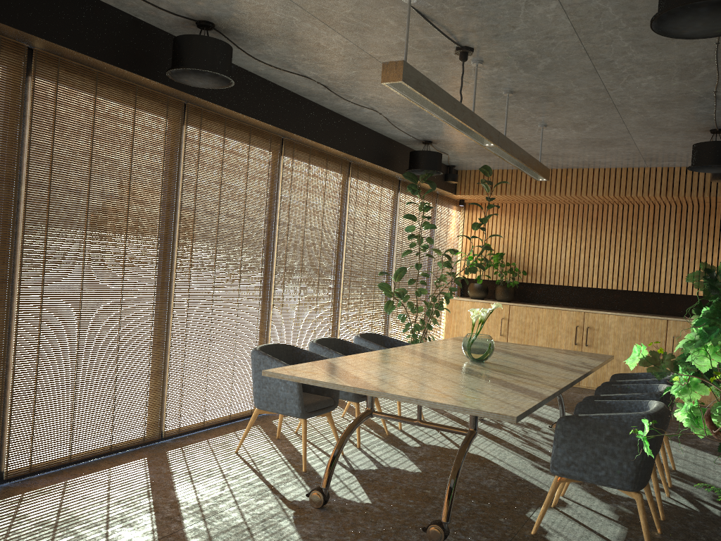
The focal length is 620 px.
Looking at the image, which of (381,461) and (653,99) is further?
(653,99)

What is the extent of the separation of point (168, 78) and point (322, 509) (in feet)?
11.7

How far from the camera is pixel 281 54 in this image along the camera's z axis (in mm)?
5418

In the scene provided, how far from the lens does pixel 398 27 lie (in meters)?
4.63

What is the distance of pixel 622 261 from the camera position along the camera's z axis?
1048 cm

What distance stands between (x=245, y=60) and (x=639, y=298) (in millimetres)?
7888

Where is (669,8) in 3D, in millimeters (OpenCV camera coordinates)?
(1503, -1277, 3039)

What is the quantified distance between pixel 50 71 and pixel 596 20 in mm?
3844

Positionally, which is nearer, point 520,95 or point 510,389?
point 510,389

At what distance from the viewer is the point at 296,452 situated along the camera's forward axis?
18.4 feet

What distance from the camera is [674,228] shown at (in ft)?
33.8

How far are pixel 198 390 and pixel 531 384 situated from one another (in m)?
3.15

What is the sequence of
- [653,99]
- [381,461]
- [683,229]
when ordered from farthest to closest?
[683,229] → [653,99] → [381,461]

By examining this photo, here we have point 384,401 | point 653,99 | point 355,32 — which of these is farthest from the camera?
point 384,401

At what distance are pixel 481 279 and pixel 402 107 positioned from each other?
5.26 m

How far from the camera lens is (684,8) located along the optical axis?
9.86ft

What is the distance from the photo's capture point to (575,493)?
5.07 metres

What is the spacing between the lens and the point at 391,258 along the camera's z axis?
9.46 metres

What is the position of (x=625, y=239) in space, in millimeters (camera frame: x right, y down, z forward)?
(4453, -526, 10488)

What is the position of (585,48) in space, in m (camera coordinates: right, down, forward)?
(1.72, -1.69, 4.76)

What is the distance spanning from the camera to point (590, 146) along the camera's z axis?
8.19m

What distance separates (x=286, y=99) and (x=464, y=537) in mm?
4508
